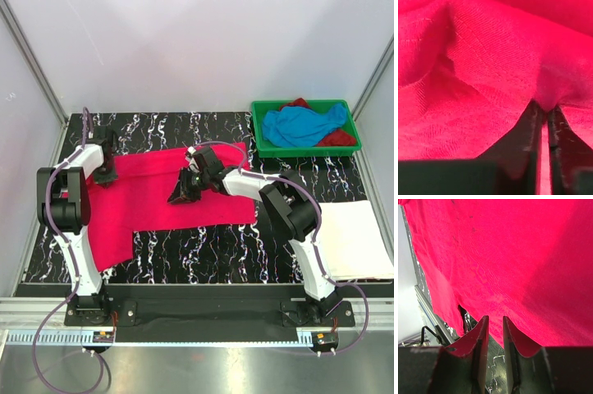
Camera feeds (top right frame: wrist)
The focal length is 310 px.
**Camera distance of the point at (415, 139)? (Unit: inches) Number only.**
7.4

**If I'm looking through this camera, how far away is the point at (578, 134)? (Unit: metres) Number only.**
0.156

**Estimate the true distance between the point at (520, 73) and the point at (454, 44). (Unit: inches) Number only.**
1.3

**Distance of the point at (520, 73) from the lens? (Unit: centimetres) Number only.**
13.3

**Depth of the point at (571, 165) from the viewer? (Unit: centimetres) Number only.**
7.8

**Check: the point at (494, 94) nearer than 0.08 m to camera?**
No

